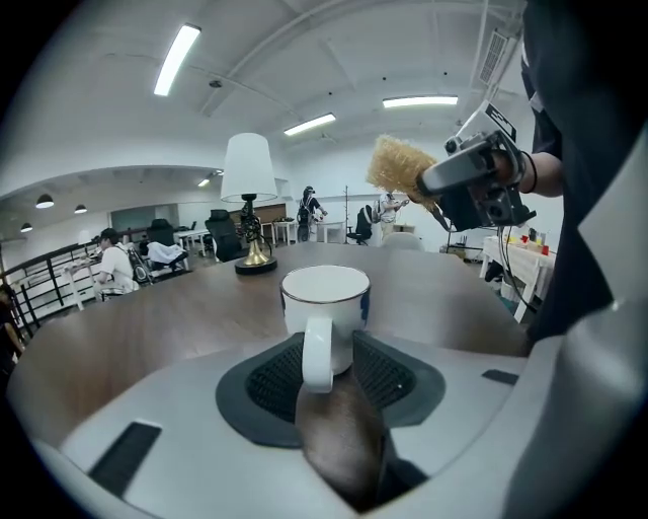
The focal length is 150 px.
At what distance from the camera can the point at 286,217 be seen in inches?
199.90

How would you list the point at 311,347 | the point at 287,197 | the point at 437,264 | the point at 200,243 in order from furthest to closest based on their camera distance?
the point at 287,197 → the point at 200,243 → the point at 437,264 → the point at 311,347

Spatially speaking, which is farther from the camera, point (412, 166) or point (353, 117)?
point (353, 117)

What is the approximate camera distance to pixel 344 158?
12.310 feet

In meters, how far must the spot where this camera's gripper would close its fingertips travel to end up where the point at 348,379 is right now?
0.066

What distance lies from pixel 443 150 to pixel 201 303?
4591 millimetres

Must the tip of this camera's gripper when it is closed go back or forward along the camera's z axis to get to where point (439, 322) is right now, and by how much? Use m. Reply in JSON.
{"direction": "forward", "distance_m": 0.076}

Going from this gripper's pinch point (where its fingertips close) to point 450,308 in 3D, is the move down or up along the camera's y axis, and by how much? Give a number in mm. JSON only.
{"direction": "down", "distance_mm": 35}

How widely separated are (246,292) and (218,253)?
82.94 inches

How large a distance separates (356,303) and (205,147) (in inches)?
169.29

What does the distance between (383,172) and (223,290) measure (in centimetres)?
36.8

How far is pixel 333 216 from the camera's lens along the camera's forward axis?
4.373 m

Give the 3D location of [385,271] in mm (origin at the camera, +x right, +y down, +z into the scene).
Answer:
(168, 37, 412)

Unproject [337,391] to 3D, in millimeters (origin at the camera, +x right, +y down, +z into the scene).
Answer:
(11, 120, 111)

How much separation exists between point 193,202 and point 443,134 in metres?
7.329

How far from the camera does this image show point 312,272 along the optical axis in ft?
0.420

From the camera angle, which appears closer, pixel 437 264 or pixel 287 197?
pixel 437 264

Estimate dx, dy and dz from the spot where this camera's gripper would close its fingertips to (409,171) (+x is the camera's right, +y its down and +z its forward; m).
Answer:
(0.071, -0.134, 0.012)

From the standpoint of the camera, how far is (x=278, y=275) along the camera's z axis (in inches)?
15.64

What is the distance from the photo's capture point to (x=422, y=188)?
124mm

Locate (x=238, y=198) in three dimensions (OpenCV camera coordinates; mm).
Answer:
(-250, -172, 389)

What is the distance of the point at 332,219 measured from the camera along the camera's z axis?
14.446 ft

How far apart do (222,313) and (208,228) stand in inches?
92.27

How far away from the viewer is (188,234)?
260.6 centimetres

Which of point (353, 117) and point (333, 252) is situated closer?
point (333, 252)

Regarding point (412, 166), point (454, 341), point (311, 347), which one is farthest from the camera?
point (454, 341)

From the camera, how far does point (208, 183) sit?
4.259m
